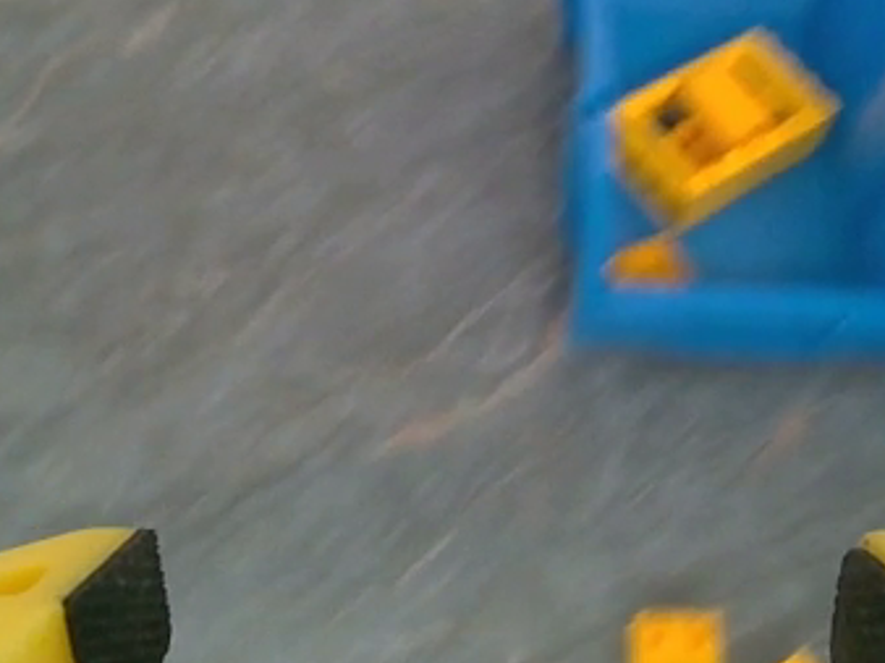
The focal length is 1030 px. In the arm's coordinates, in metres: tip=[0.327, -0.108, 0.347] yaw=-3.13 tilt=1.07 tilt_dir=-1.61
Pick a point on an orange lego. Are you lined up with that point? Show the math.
Orange lego: pixel (676, 645)
Going straight down, the gripper lands: below the picture
Gap right in the picture ≈ 0.087 m
Gap up in the picture ≈ 0.057 m
Picture right, in the arm's axes = (cos(yaw), sin(yaw)) = (cos(-3.13), sin(-3.13)) = (-1.000, -0.012)
Picture up, in the arm's axes = (-sin(yaw), cos(yaw)) = (0.012, -1.000)
Move = gap right × picture right + gap up × picture up = 0.087 × (-1.000, -0.012) + 0.057 × (0.012, -1.000) = (-0.086, -0.058) m
Goal = tip + move = (0.327, -0.108) + (-0.086, -0.058) = (0.241, -0.166) m
Length of the move = √((-0.086)² + (-0.058)²) = 0.104 m
Lined up (within 0.02 m)? 0.104 ≥ 0.02, so no
